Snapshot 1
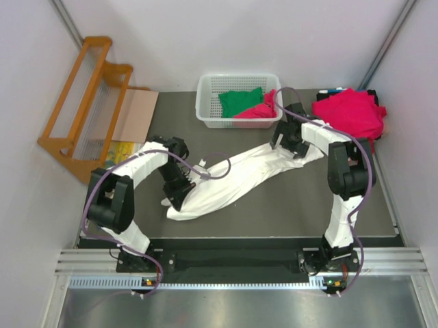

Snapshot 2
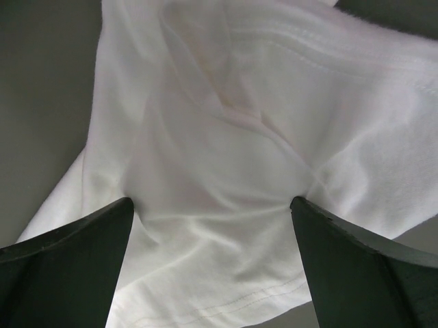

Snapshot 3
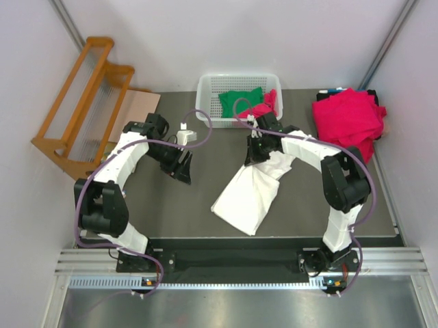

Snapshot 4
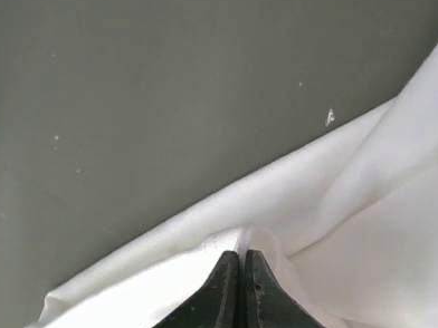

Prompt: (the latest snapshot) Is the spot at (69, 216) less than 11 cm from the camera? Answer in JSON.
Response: {"result": false}

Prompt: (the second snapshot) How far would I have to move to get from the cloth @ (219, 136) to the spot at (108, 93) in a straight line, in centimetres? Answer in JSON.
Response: {"result_cm": 5.8}

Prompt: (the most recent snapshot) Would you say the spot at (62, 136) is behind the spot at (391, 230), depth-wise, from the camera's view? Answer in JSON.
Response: {"result": true}

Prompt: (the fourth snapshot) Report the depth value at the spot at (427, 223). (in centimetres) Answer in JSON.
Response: {"result_cm": 15.3}

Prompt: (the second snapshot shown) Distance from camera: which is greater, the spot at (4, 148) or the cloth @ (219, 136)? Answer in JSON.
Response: {"result": "spot at (4, 148)"}

